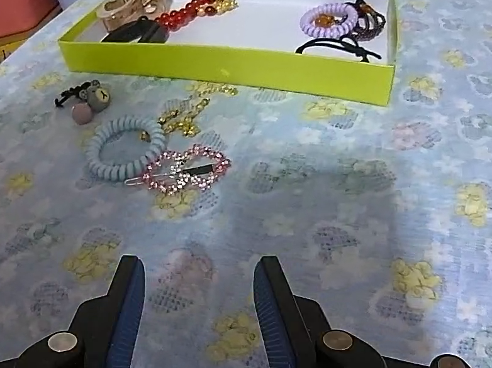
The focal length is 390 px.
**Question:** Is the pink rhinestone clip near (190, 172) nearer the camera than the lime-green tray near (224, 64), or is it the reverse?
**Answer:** the pink rhinestone clip

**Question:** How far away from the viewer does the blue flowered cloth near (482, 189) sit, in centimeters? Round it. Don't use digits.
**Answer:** eighteen centimetres

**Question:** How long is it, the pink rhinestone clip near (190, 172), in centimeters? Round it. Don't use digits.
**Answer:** five centimetres

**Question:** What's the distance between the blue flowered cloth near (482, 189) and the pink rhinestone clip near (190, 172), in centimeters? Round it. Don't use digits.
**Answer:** eighteen centimetres

